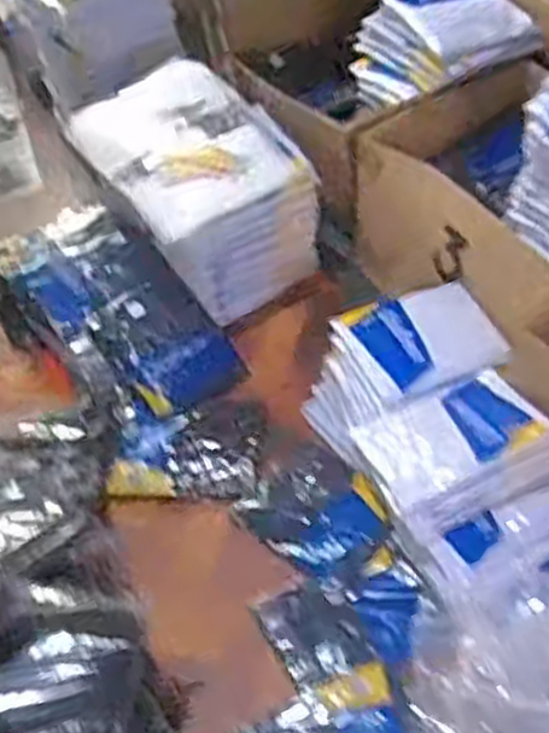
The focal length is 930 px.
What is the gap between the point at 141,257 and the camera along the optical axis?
208.3 cm

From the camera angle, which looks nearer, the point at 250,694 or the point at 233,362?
the point at 250,694

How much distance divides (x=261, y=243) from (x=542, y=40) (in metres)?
0.749

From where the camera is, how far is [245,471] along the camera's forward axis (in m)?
1.810

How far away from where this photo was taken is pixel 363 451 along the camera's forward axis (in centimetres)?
160.3

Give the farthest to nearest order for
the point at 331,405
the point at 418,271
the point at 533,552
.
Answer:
the point at 418,271
the point at 331,405
the point at 533,552

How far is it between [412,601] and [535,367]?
0.468 meters

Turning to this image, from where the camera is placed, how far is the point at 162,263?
2.060m

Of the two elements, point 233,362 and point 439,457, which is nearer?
point 439,457

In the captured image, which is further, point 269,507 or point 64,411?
point 64,411

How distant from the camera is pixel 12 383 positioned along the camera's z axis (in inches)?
82.32

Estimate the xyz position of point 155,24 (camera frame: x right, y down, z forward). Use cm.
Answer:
(-27.3, -79.0, 237.7)

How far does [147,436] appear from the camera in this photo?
1890 mm

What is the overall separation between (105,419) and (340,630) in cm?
66.5

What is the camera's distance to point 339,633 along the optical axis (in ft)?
5.157

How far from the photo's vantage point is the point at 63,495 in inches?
62.96

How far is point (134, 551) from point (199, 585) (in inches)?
5.65

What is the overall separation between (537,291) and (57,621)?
1063 mm

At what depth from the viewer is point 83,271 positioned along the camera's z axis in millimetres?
2102

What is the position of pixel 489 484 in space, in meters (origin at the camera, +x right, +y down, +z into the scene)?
(0.350, 0.192, 1.480)

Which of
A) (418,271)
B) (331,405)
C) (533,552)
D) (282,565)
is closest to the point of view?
(533,552)

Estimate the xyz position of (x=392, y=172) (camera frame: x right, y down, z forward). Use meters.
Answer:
(0.244, -0.389, 1.957)

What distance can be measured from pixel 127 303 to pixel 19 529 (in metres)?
0.654
